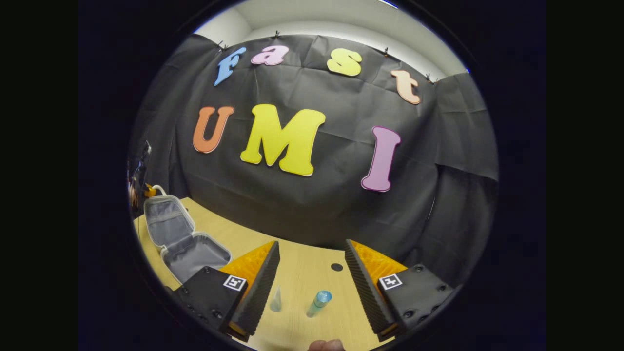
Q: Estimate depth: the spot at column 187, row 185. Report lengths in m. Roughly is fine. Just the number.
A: 0.74
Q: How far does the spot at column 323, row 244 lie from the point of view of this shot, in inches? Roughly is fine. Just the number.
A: 28
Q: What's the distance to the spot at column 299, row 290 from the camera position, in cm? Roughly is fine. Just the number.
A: 37
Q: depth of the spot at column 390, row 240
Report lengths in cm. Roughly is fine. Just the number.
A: 69
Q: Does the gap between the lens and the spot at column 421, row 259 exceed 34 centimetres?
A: Yep.
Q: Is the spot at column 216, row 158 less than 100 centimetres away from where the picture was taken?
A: Yep.
